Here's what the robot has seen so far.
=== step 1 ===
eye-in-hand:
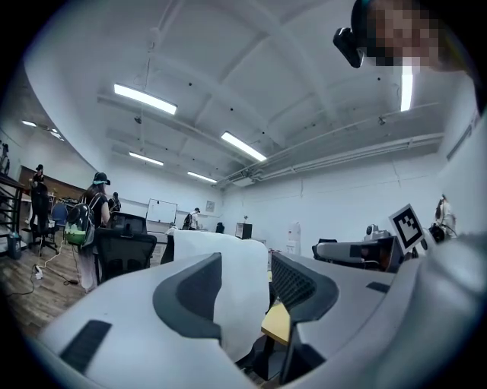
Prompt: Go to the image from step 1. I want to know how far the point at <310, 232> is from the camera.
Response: It's roughly 2.97 m from the lens.

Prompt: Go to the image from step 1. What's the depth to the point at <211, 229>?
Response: It's 6.07 m away.

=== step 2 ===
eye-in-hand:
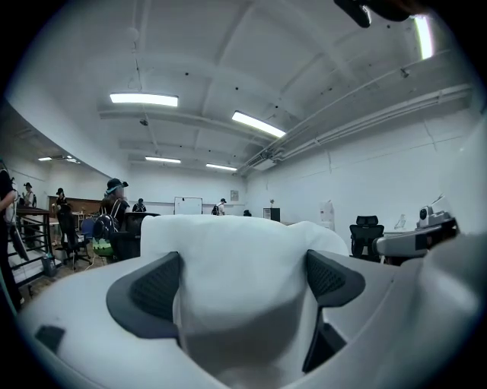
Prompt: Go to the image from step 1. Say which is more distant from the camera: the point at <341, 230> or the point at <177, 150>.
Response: I think the point at <177, 150>.

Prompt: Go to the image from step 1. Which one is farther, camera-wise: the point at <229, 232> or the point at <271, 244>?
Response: The point at <229, 232> is more distant.

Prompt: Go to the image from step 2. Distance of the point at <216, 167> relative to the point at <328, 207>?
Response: Estimated: 4.96 m.

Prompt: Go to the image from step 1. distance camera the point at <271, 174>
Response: It's roughly 3.76 m from the lens.

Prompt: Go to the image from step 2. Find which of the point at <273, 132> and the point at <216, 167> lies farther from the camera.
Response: It would be the point at <216, 167>.

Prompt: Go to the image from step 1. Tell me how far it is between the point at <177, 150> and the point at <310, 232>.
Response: They're about 5.50 m apart.

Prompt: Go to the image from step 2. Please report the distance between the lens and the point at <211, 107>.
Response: I'd estimate 2.58 m.

